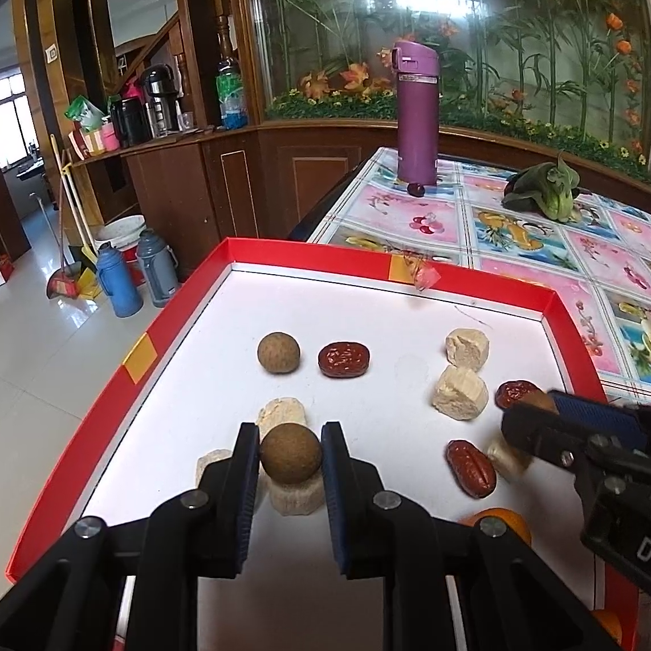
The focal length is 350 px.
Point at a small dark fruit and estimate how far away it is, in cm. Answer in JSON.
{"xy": [416, 188], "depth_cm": 41.4}
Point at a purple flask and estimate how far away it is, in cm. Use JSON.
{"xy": [416, 113], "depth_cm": 38.8}
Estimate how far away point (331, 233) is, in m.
0.320
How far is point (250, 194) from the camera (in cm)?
140.8
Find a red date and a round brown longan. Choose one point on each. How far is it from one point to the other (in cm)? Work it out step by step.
Red date: at (342, 359), depth: about 18.3 cm
Round brown longan: at (291, 455), depth: about 10.7 cm
Gap across the image: about 3.9 cm
Depth gap = 18.3 - 10.7 = 7.6 cm
Straight-line distance = sqrt(gap across the image^2 + depth gap^2) = sqrt(3.9^2 + 7.6^2) = 8.5 cm
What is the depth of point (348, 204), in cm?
37.4
